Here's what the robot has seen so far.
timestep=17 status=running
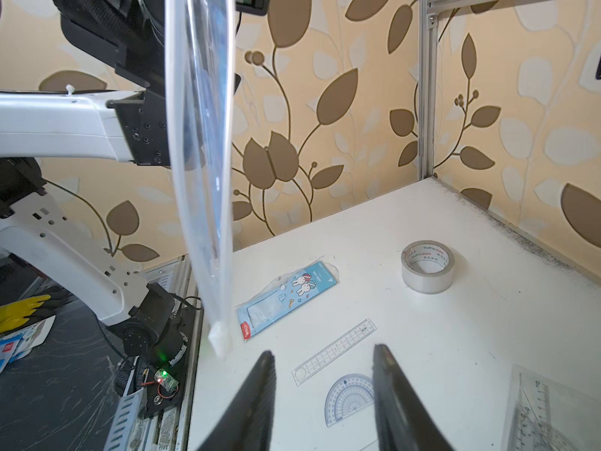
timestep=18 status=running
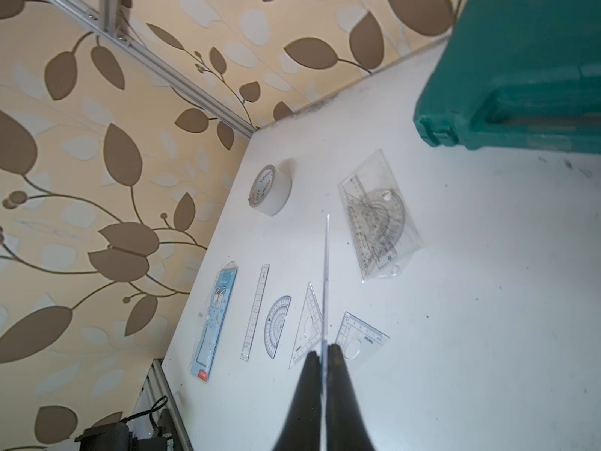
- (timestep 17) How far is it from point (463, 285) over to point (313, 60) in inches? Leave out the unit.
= 22.6
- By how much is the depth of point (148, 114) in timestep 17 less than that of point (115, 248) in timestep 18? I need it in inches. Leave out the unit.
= 19.0
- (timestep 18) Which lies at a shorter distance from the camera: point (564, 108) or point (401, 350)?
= point (564, 108)
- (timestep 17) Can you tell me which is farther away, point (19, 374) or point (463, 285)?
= point (19, 374)
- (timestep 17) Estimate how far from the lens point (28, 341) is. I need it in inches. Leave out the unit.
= 26.0
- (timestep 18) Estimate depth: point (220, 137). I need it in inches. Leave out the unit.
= 34.6
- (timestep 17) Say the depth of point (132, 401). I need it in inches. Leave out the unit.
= 18.3
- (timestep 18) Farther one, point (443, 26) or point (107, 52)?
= point (107, 52)
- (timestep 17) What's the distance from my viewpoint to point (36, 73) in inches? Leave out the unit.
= 21.0
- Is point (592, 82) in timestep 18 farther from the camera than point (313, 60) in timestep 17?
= Nope
